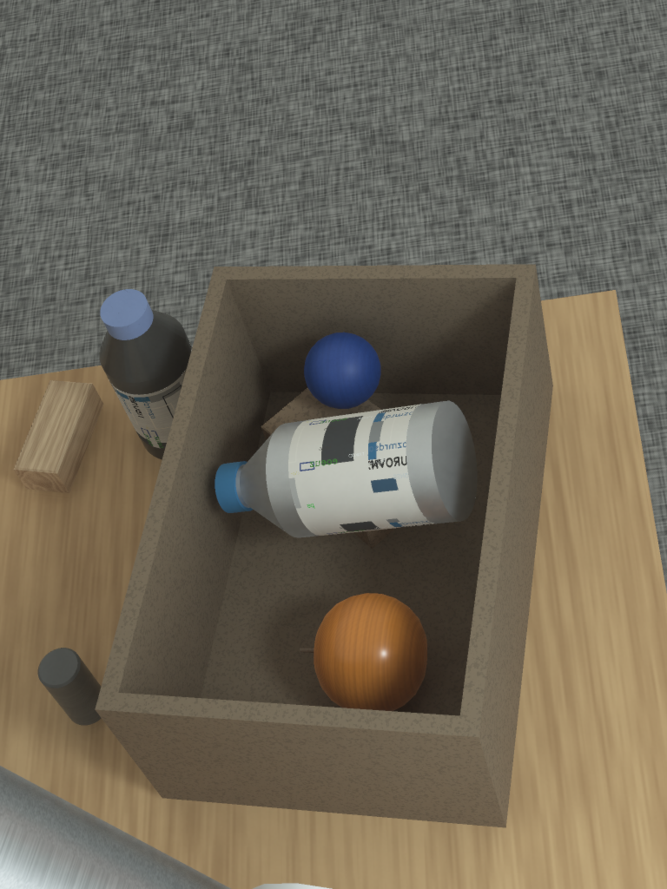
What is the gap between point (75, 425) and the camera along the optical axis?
103.0 cm

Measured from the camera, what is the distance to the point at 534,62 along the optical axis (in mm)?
2228

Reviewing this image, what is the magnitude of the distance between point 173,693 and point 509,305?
0.303 m

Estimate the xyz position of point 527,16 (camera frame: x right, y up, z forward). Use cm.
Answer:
(28.9, 63.8, 228.8)

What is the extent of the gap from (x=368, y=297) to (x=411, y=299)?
0.026 metres

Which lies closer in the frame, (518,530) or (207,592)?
(518,530)

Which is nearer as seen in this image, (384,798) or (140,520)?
(384,798)

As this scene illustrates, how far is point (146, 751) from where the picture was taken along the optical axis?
0.831 meters

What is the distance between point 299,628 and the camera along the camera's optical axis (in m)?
0.932

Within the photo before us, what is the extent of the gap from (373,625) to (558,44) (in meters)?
1.582

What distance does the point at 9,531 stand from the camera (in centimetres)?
102.2

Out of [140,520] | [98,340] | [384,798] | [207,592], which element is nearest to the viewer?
[384,798]

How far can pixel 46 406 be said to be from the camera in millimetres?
1043

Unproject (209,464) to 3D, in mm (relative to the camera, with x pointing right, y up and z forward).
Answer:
(-74, -12, 925)

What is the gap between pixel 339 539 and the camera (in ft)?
3.159

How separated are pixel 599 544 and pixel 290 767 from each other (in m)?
0.241

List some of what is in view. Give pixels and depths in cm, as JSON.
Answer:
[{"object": "block", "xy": [59, 437], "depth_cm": 102.6}, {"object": "ball", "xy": [342, 371], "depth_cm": 92.3}]

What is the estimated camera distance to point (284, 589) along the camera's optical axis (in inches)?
37.40
